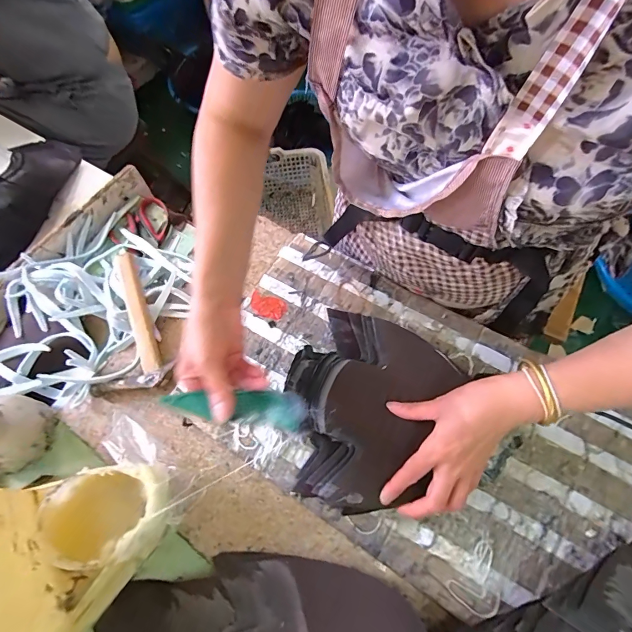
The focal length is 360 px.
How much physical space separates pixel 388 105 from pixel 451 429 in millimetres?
267

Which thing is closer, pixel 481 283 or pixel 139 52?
pixel 481 283

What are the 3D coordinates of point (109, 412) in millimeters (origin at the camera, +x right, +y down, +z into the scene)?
(-257, 120, 447)

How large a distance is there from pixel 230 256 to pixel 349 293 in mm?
186

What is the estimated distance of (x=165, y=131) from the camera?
1.847 meters

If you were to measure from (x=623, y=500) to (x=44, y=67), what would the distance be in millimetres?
1221

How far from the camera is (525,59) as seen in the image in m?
0.178

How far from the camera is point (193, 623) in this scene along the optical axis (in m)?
0.357

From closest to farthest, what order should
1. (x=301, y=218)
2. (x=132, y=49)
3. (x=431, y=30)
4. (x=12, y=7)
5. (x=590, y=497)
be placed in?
1. (x=431, y=30)
2. (x=590, y=497)
3. (x=12, y=7)
4. (x=301, y=218)
5. (x=132, y=49)

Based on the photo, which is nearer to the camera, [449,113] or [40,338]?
[449,113]

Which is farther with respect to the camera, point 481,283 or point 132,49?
point 132,49

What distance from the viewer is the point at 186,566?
1.311ft

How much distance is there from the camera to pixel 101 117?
2.991 ft

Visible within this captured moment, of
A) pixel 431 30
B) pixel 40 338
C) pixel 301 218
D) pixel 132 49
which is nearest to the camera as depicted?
pixel 431 30

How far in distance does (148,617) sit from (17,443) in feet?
0.776

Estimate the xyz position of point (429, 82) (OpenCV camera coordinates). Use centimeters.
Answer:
(6.5, -13.4, 20.6)

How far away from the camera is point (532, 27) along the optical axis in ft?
0.531

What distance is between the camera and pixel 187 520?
39.4cm

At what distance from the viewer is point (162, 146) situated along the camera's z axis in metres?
1.862

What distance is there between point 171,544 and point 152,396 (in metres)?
0.168

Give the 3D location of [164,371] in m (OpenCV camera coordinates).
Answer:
(-0.189, 0.069, 0.448)

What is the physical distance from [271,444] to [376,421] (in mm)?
124

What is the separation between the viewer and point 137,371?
0.462 metres
